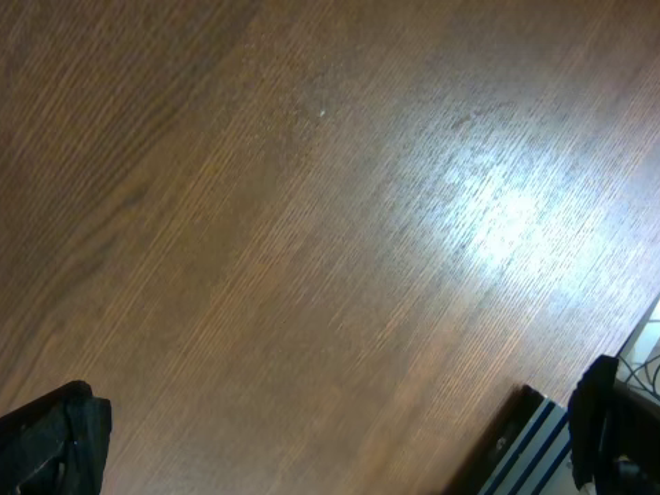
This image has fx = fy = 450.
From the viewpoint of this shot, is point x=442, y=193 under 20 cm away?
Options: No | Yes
No
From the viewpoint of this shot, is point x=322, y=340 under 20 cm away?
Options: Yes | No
No
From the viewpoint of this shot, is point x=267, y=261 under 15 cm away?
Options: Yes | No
No
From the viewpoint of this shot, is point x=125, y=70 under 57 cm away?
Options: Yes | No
Yes
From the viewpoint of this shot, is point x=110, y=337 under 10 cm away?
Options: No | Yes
No
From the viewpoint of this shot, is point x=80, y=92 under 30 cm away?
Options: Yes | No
Yes
